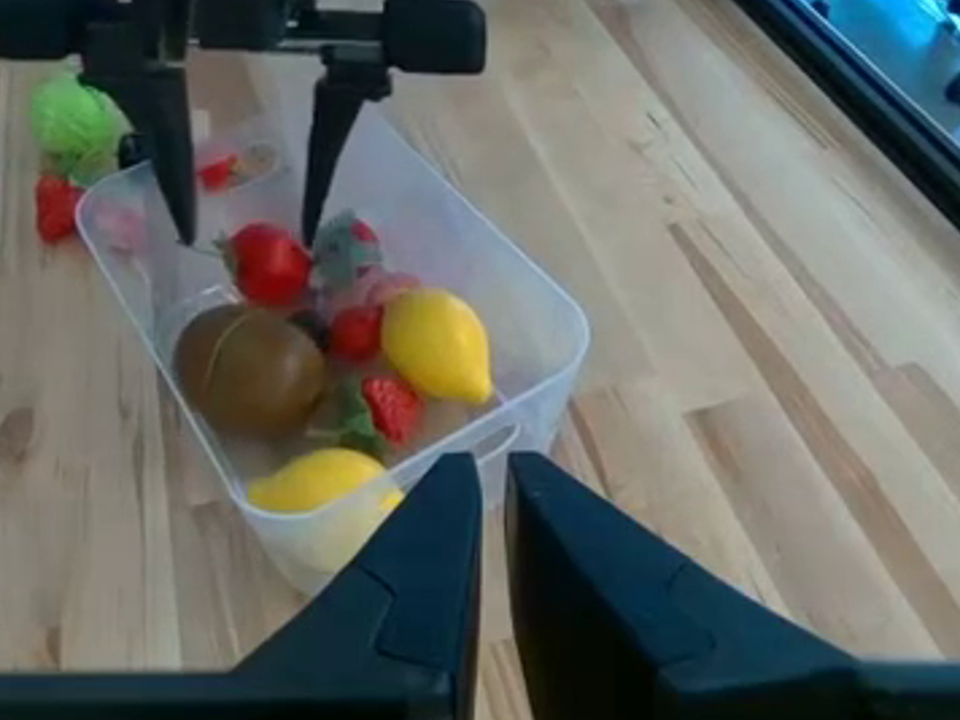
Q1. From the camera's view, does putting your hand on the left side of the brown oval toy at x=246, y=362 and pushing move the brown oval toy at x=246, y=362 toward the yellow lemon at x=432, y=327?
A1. Yes

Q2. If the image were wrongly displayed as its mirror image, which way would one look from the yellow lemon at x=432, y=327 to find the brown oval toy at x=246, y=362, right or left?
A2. Right

